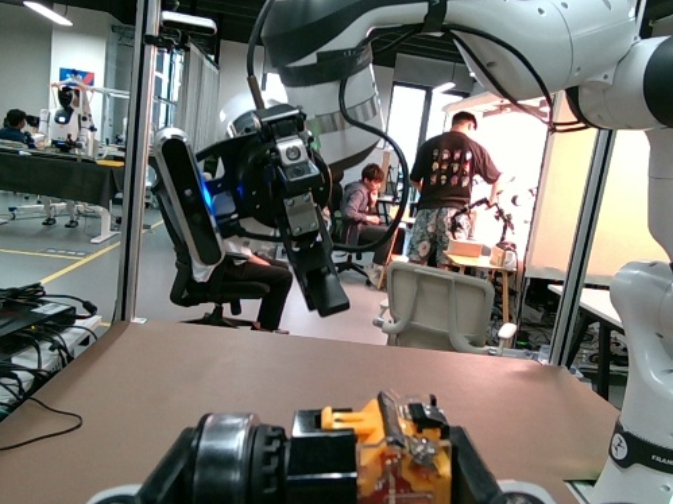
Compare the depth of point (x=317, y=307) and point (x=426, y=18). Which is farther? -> point (x=426, y=18)
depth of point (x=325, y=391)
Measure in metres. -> 1.116
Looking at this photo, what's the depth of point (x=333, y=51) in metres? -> 0.473
